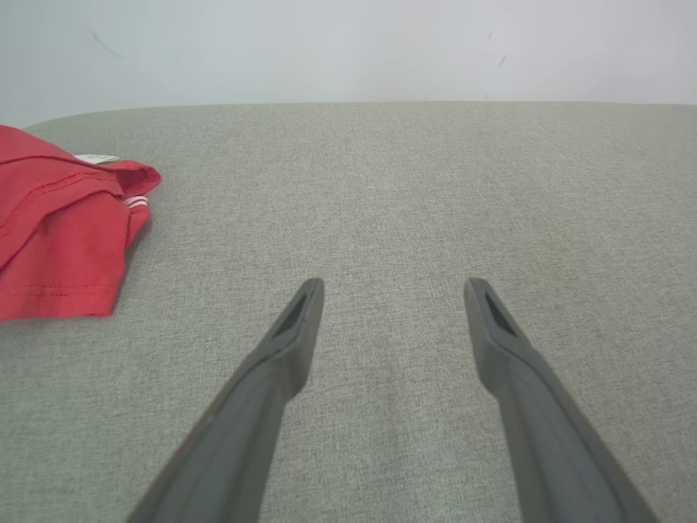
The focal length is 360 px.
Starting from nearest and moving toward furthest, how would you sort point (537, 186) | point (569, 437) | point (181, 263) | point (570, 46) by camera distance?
1. point (569, 437)
2. point (181, 263)
3. point (537, 186)
4. point (570, 46)

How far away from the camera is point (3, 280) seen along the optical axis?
0.634ft

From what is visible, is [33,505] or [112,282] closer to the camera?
[33,505]

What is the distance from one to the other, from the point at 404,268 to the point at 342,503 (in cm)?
12.8

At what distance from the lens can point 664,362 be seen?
0.191m

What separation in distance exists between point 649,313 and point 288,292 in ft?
0.751

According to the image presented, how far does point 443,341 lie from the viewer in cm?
19.9

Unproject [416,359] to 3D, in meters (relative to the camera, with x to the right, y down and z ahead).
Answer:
(0.037, 0.054, 0.194)

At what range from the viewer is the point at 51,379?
0.636ft

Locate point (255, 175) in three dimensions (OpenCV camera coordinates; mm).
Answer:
(-74, -69, 291)

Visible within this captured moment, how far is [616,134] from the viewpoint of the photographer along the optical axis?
0.352 m

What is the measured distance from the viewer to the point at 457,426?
0.176m

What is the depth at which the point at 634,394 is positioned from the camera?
0.598 ft

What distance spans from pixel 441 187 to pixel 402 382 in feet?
0.518

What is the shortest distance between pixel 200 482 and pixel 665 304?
0.277 meters

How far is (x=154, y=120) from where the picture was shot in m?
0.374

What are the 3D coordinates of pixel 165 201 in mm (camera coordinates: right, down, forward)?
(-134, -44, 274)

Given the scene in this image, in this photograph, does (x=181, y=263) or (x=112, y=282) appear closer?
(x=112, y=282)

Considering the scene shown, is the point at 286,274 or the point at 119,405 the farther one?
the point at 286,274

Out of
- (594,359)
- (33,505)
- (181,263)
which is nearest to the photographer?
(33,505)

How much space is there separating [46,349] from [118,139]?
223mm

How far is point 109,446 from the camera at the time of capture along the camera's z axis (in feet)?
0.577

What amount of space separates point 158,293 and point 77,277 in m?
0.041
